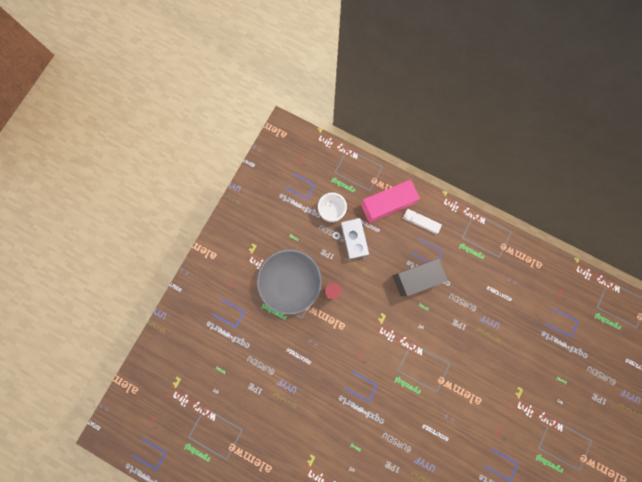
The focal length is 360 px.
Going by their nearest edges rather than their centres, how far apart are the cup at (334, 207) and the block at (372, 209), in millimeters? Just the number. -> 35
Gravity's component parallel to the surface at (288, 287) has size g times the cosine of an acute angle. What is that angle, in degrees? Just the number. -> 90
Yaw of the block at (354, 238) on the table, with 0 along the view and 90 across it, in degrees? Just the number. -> 12
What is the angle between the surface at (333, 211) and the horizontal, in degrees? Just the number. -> 0
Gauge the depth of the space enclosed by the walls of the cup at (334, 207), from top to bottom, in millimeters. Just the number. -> 35
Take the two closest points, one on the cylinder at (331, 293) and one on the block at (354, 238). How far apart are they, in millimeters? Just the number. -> 58
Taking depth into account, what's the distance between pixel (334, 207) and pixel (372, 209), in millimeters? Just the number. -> 82
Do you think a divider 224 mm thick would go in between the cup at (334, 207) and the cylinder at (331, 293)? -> No
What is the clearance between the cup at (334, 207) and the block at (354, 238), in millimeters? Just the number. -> 7
